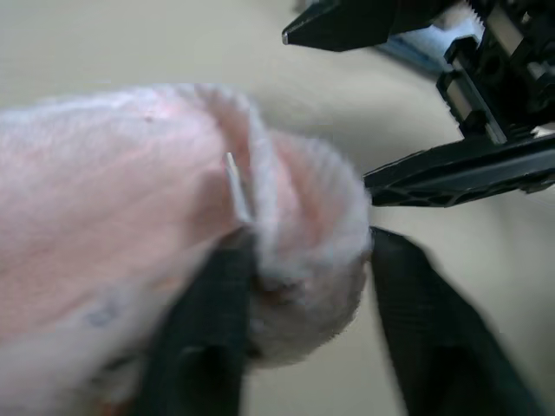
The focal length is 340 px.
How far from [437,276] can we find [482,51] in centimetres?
10.4

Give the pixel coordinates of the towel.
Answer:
[286,235]

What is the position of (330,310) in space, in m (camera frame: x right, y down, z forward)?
(0.014, 0.026, 0.087)

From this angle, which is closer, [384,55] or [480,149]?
[480,149]

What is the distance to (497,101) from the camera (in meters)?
0.125

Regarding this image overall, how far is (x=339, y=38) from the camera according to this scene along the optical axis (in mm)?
152

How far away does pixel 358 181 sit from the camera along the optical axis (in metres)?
0.109

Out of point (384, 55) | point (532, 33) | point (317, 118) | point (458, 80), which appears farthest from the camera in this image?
point (384, 55)

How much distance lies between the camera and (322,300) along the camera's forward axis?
86 millimetres

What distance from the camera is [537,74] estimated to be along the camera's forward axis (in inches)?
4.27

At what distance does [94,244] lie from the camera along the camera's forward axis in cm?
11.2

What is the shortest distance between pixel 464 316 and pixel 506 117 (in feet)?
0.293

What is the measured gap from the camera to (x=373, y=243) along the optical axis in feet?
0.301

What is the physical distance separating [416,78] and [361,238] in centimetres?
27.2

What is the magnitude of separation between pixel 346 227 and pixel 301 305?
0.023m

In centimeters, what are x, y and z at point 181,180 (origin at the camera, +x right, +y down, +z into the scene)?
(-3.4, -1.0, 12.3)

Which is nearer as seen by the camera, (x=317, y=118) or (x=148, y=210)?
(x=148, y=210)

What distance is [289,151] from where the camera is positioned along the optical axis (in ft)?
0.371
